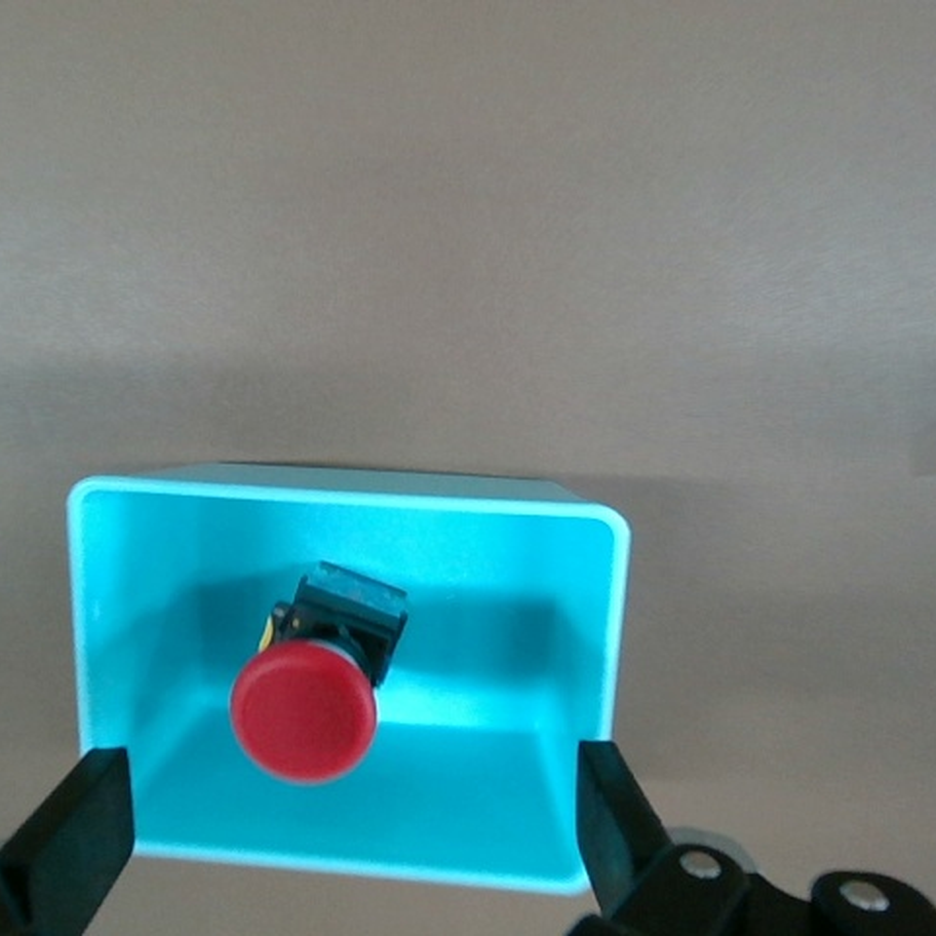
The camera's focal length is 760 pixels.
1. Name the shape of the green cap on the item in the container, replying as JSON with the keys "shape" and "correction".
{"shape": "round", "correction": "The cap is red, not green."}
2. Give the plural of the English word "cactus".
Cacti or cactuses
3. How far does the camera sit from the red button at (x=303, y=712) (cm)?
19.6cm
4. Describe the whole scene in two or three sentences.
A bright blue rectangular bin sits on a plain grey-brown surface, with a red push button on a black body lying inside it. Black gripper fingers reach in from the bottom left and bottom right of the view.
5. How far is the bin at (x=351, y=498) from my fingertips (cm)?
6.8cm
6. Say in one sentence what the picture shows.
The picture shows a gripper's view of a blue open container holding a red mushroom-style push button.
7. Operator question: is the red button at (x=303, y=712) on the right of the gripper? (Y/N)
N
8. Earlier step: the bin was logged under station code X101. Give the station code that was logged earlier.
X101
